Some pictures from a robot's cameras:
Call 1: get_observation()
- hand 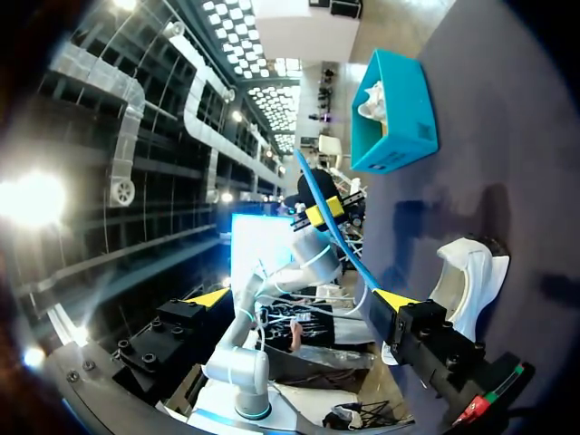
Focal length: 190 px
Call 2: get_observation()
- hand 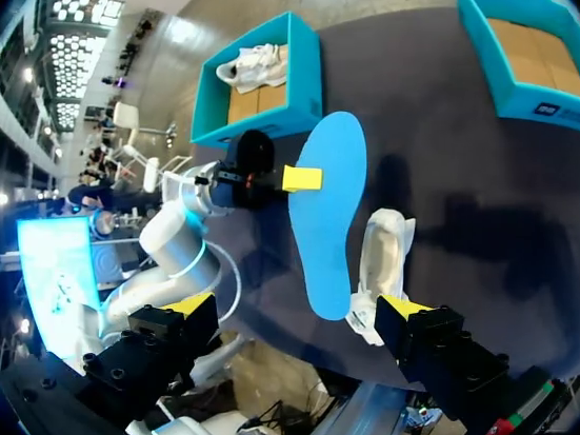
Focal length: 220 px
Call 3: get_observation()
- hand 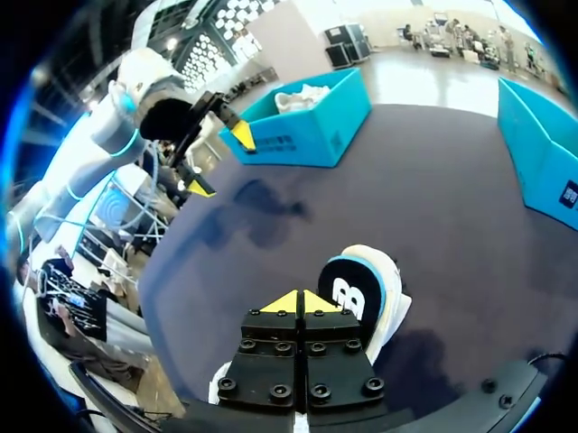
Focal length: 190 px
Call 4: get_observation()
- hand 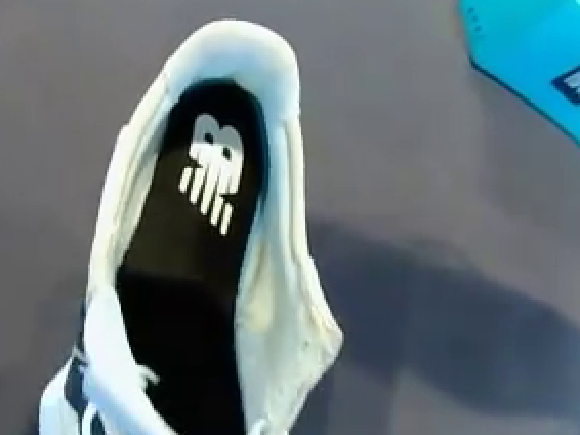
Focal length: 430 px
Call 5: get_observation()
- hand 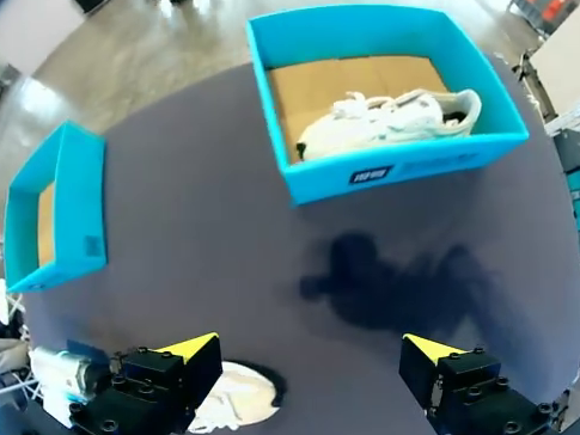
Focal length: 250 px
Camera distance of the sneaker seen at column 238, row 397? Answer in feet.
About 0.9 feet.

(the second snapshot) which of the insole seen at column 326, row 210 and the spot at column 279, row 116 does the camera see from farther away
The spot at column 279, row 116.

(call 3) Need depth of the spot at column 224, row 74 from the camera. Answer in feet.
About 15.6 feet.

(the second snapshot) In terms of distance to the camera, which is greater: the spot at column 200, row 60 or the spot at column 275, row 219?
The spot at column 200, row 60.

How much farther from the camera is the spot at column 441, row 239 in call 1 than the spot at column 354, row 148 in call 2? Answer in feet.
0.4 feet.

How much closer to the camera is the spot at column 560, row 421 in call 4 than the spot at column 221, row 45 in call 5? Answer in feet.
3.8 feet.

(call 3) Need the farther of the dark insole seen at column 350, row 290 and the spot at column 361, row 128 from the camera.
The spot at column 361, row 128.

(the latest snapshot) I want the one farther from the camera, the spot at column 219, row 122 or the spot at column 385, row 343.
The spot at column 219, row 122.

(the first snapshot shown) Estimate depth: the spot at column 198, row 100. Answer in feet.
About 13.4 feet.

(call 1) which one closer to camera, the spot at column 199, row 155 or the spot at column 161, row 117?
The spot at column 161, row 117.

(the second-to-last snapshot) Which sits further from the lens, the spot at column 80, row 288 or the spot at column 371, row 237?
The spot at column 371, row 237.

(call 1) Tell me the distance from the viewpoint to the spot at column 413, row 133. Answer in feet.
About 1.1 feet.

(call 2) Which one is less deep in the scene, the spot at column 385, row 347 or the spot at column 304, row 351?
The spot at column 385, row 347.

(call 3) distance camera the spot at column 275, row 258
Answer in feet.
About 1.1 feet.

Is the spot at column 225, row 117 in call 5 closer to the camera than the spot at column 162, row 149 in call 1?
Yes.

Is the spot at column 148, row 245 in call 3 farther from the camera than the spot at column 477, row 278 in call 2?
Yes.

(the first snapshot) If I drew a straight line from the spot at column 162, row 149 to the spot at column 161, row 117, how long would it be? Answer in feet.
About 2.8 feet.

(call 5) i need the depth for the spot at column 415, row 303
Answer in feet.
About 1.1 feet.

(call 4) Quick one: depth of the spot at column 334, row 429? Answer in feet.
About 0.8 feet.

